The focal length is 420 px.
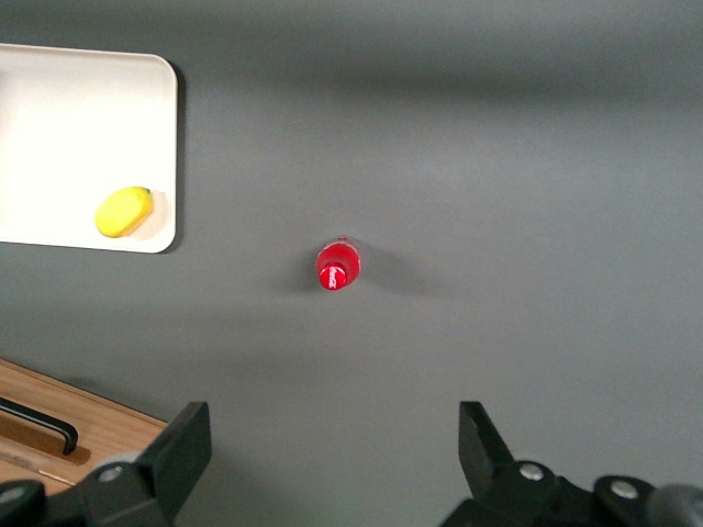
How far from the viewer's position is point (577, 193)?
1.913 feet

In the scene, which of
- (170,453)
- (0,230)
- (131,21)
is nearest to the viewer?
(170,453)

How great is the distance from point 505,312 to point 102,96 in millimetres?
636

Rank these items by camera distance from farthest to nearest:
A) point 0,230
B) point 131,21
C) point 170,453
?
point 0,230, point 131,21, point 170,453

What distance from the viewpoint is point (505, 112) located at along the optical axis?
1.869 ft

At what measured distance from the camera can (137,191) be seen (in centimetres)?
56.3

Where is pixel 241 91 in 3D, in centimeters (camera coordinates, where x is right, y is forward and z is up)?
(-15.6, 57.0, 23.4)

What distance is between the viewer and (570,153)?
1.889 feet

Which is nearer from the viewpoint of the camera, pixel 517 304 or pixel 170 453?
pixel 170 453

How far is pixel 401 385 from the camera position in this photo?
623mm

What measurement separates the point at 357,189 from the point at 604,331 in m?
0.411

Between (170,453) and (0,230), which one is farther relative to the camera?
(0,230)

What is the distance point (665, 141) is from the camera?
573 millimetres

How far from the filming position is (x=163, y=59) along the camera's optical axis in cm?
56.2

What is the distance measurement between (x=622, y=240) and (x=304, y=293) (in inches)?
17.89

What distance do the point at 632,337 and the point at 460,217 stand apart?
1.012ft

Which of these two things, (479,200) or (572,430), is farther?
(572,430)

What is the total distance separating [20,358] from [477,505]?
0.764m

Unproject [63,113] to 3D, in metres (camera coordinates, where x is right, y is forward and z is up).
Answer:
(-0.403, 0.576, 0.207)

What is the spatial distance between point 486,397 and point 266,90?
0.538 metres

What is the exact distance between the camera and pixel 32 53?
22.26 inches

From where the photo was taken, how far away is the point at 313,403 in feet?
2.062

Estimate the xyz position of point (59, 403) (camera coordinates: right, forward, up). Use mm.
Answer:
(-427, 603, -201)
